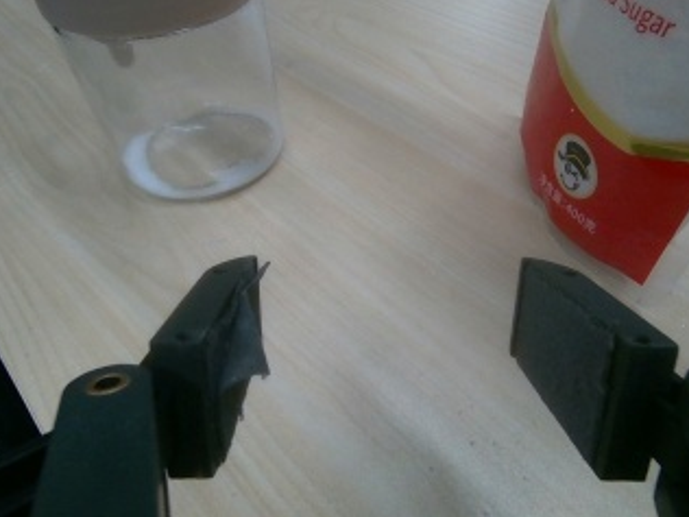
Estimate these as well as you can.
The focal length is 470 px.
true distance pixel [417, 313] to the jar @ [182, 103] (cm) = 11.7
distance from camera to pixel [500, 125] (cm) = 23.6
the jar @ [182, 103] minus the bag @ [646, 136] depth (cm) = 4.0
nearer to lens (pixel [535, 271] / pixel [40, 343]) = pixel [535, 271]
